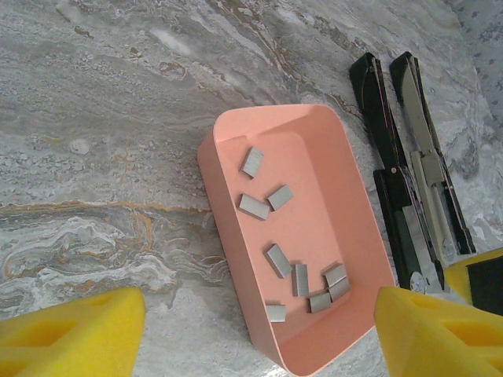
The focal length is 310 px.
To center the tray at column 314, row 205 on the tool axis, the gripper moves 5.2 cm right and 6.6 cm down.
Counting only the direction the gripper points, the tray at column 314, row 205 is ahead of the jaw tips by 18.4 cm.
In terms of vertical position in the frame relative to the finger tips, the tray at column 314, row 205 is further up.
